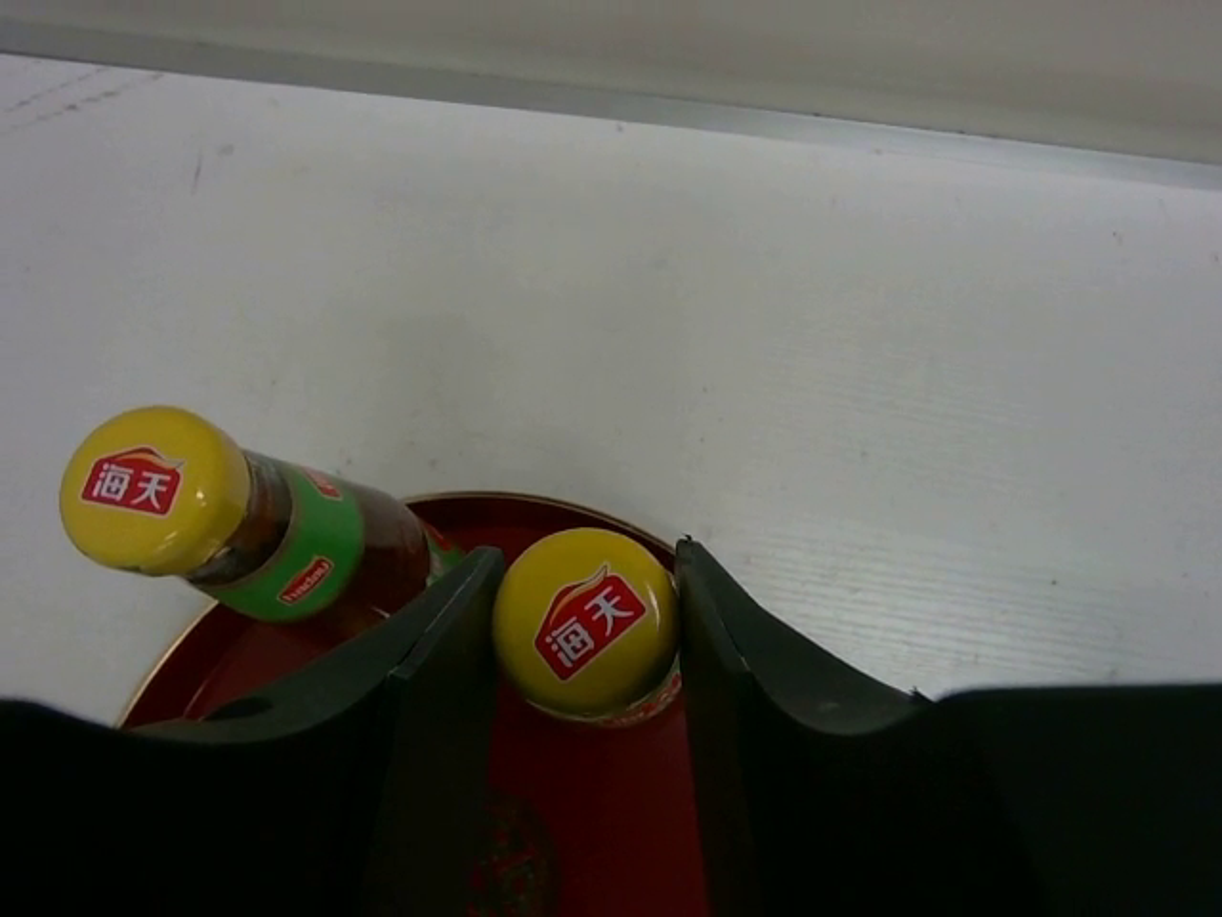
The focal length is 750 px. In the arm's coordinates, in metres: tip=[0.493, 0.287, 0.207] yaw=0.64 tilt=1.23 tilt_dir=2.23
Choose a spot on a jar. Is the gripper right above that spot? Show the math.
Jar: pixel (287, 543)
Where the gripper would land: (589, 562)
Gap right in the image: about -0.071 m
Gap up in the image: about 0.010 m
Image right, in the arm's axes = (cos(yaw), sin(yaw)) = (cos(0.64), sin(0.64)) = (0.802, 0.597)
Image up, in the arm's axes = (-sin(yaw), cos(yaw)) = (-0.597, 0.802)
Move = gap right * image right + gap up * image up = -0.071 * (0.802, 0.597) + 0.010 * (-0.597, 0.802) = (-0.063, -0.034) m
Target = tip + move = (0.493, 0.287) + (-0.063, -0.034) = (0.430, 0.253) m
Length of the move = sqrt((-0.063)^2 + (-0.034)^2) = 0.072 m
Lined up (within 0.02 m)? 0.072 >= 0.02, so no
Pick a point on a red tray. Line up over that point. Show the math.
Red tray: pixel (608, 791)
Where the gripper would land: (589, 562)
Gap right in the image: about -0.012 m (measured parallel to the ground, though from here the point appears right of the landing spot)
Gap up in the image: about -0.052 m
Image right, in the arm's axes = (cos(yaw), sin(yaw)) = (cos(0.64), sin(0.64)) = (0.802, 0.597)
Image up, in the arm's axes = (-sin(yaw), cos(yaw)) = (-0.597, 0.802)
Move = gap right * image right + gap up * image up = -0.012 * (0.802, 0.597) + (-0.052) * (-0.597, 0.802) = (0.021, -0.049) m
Target = tip + move = (0.493, 0.287) + (0.021, -0.049) = (0.514, 0.238) m
Length of the move = sqrt(0.021^2 + (-0.049)^2) = 0.053 m
Lined up before the move (within 0.02 m)? 0.053 >= 0.02, so no
